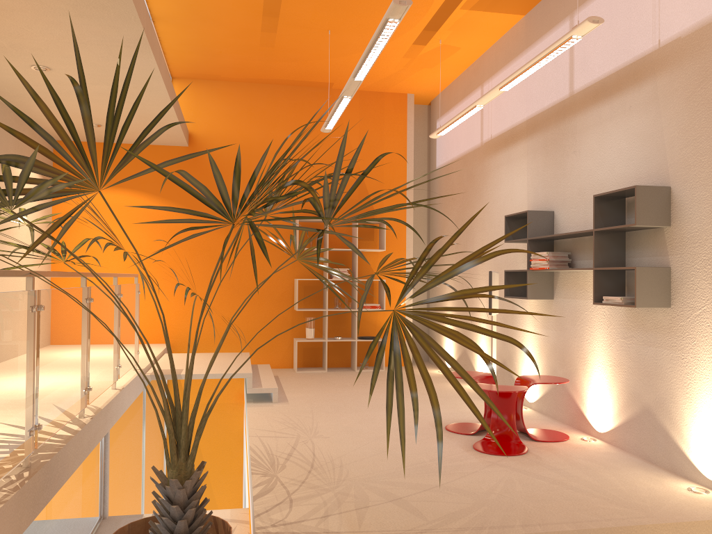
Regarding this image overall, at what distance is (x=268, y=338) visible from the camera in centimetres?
831

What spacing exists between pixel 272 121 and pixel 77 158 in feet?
20.6

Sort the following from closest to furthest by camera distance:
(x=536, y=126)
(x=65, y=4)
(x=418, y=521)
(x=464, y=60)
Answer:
(x=418, y=521) < (x=65, y=4) < (x=536, y=126) < (x=464, y=60)

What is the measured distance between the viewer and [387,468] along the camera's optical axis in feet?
13.1

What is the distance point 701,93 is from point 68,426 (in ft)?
14.0

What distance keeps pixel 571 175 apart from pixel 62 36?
411 centimetres

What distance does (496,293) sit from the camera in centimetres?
624

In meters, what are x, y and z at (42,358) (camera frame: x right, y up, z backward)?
(-1.48, -0.43, -2.92)

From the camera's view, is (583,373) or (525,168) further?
(525,168)

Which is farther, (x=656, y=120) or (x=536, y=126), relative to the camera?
(x=536, y=126)

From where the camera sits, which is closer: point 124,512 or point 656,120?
point 656,120

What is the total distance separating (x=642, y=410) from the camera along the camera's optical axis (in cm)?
427

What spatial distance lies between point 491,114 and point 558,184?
1.78 meters

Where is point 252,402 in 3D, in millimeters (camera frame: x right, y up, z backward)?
(-1011, -1330, -6035)

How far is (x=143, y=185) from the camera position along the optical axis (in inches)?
316

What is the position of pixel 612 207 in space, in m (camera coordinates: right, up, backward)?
(1.86, 0.43, -4.46)

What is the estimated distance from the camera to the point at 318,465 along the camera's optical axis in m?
4.04

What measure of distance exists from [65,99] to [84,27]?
198cm

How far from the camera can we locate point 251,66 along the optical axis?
766cm

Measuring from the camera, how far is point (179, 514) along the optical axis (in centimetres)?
288

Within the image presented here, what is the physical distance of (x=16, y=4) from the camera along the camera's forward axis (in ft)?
12.9

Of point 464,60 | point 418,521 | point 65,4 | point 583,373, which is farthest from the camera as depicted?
point 464,60

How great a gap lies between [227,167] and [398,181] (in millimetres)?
2359
